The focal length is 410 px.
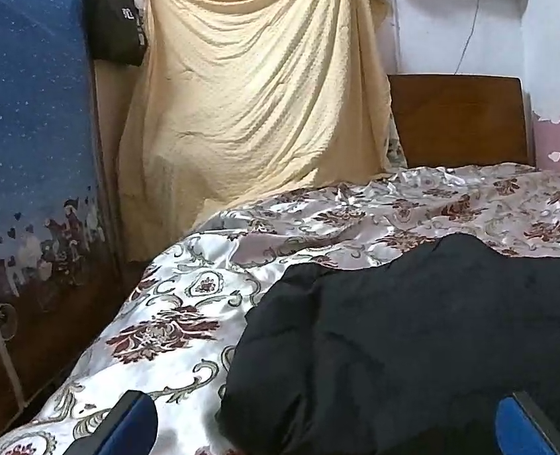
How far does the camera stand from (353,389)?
295 mm

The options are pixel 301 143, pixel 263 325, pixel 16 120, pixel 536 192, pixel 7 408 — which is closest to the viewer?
pixel 263 325

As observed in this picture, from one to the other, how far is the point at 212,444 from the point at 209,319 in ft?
0.80

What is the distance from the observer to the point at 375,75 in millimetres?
1844

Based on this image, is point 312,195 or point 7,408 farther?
point 312,195

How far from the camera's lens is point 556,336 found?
0.854 ft

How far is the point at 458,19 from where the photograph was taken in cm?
181.3

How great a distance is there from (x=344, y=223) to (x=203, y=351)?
68.5cm

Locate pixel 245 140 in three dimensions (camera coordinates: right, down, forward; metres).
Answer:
(-0.138, -0.339, 1.563)

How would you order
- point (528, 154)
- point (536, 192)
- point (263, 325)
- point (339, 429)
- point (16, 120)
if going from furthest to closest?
point (528, 154), point (536, 192), point (16, 120), point (263, 325), point (339, 429)

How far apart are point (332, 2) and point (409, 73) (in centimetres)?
54.7

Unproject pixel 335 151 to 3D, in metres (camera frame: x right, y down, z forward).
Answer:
(0.220, -0.311, 1.633)

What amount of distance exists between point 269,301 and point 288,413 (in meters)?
0.15

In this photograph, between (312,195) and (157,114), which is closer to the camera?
(312,195)

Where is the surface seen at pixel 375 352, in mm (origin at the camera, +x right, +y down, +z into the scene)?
(77, 101, 313)

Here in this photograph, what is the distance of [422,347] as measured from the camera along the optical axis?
29.2 centimetres

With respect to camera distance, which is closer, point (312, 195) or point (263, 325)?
point (263, 325)

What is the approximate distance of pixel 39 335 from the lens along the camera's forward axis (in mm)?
926

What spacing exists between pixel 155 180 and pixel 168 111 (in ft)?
0.99

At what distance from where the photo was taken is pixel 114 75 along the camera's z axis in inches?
60.58

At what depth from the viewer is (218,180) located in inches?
59.10

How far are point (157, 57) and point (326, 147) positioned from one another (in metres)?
0.86

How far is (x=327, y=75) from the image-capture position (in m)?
1.67
